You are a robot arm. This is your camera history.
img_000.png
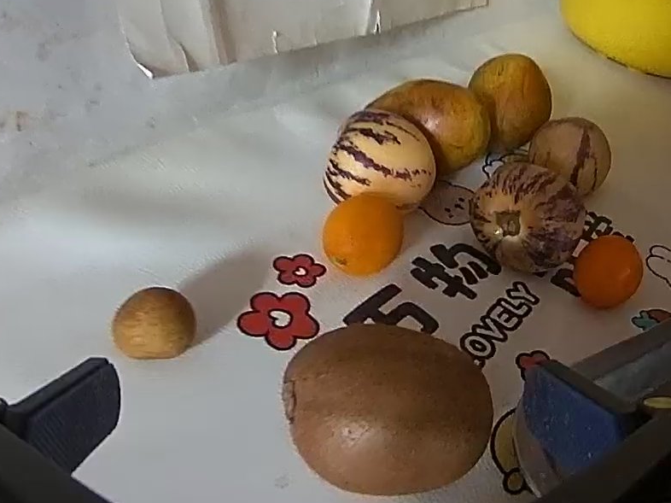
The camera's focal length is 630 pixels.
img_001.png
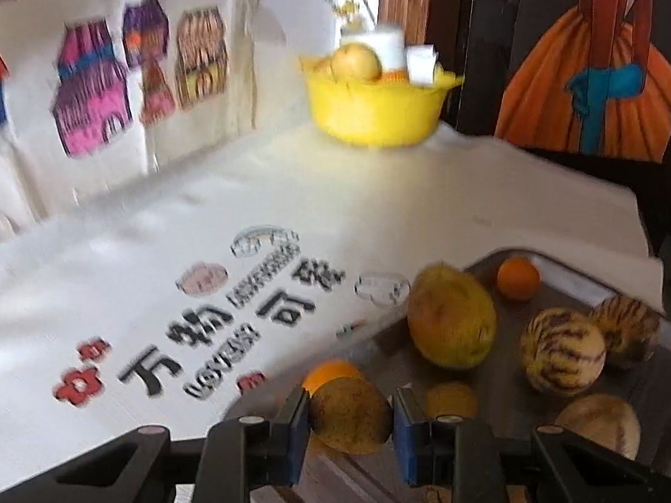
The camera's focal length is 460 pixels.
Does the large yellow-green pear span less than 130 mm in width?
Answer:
yes
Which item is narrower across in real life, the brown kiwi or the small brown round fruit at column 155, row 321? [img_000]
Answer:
the small brown round fruit
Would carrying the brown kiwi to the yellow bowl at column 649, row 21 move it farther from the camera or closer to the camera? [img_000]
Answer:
farther
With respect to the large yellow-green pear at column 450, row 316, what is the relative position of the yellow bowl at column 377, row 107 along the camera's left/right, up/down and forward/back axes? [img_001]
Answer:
23 mm left, 227 mm up, 262 mm forward
